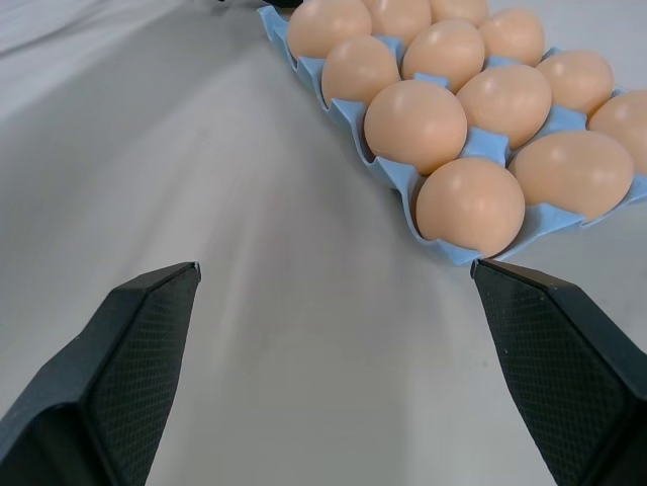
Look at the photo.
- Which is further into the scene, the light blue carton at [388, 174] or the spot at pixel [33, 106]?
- The spot at pixel [33, 106]
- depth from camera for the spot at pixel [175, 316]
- 8.8 cm
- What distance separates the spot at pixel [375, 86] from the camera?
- 19.5 cm
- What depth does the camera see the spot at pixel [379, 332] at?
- 15.9 cm
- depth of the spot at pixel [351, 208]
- 20.0 cm
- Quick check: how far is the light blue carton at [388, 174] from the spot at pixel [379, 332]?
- 6.6 cm
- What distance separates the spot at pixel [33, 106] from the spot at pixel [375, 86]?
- 21.5 cm
